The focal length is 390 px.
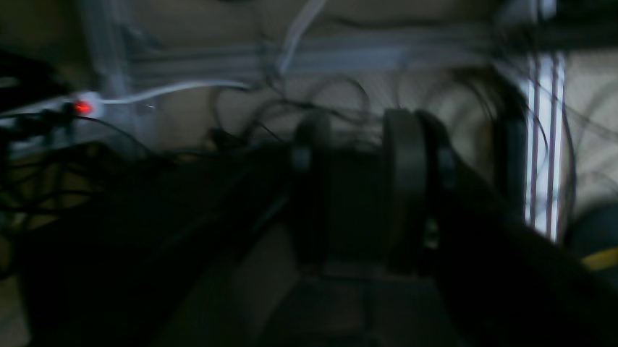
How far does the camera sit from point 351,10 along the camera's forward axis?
0.670m

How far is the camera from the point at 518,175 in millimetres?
652

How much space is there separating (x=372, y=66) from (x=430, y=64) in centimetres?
10.3

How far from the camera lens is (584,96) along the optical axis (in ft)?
2.043

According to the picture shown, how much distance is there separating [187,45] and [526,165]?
2.171 ft

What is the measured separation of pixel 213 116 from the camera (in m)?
0.799

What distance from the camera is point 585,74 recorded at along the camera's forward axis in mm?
612

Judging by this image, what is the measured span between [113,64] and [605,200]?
3.075 ft

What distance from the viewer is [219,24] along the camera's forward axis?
74.6 cm

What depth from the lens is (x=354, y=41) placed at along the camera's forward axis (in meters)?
0.682

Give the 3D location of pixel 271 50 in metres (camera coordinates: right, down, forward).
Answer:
(-0.066, -0.226, 0.731)

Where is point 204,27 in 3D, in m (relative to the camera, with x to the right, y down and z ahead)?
(-0.190, -0.272, 0.757)

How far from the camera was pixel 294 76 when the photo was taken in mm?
731

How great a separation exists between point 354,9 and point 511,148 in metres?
0.367

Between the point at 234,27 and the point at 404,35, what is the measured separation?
31.2cm

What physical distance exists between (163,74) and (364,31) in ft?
1.315

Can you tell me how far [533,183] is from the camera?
25.58 inches

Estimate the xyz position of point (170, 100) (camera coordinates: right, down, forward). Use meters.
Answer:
(-0.267, -0.144, 0.816)
